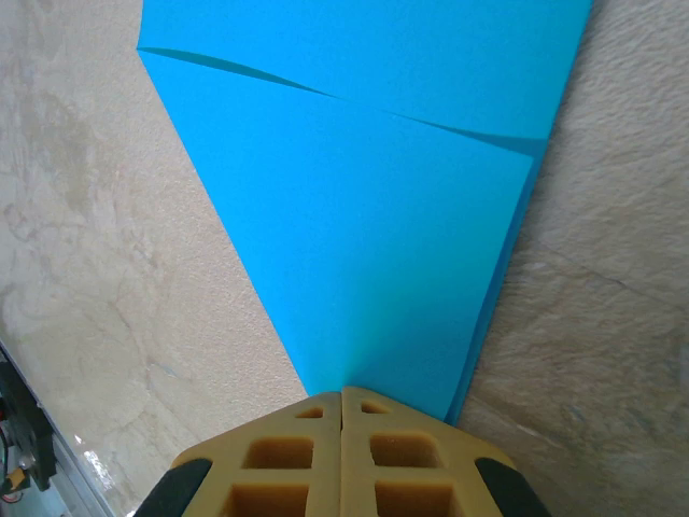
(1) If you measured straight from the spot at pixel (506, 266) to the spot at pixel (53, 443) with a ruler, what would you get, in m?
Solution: 0.353 m.
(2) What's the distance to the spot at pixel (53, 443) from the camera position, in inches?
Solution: 11.7 in.
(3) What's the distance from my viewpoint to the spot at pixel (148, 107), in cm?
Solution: 11.9 cm.
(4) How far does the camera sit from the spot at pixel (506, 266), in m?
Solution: 0.065 m.
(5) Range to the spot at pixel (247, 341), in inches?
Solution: 4.5 in.
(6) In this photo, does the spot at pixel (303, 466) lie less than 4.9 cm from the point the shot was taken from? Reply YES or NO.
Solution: NO.
